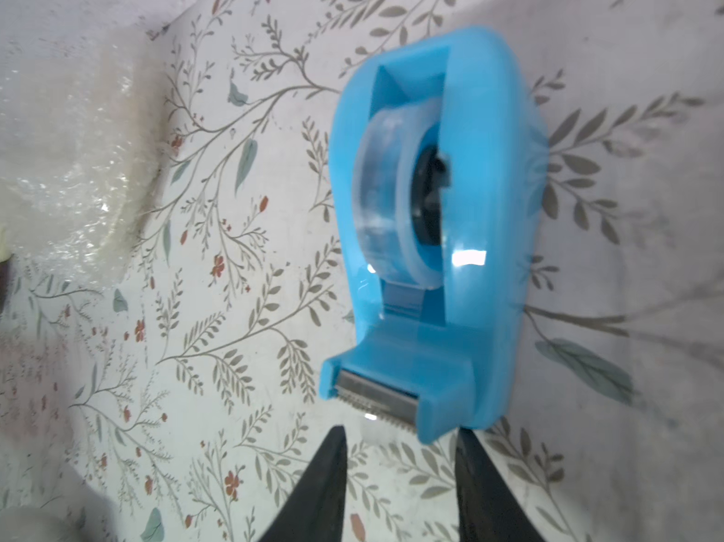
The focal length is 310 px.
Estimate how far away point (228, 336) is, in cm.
17.8
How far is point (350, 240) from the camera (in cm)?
9.4
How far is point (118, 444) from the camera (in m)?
0.239
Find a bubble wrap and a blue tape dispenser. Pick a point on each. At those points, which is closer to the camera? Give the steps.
Bubble wrap: pixel (61, 133), depth ≈ 20.7 cm
Blue tape dispenser: pixel (439, 136), depth ≈ 7.2 cm
Depths: 7.2 < 20.7
Closer: blue tape dispenser
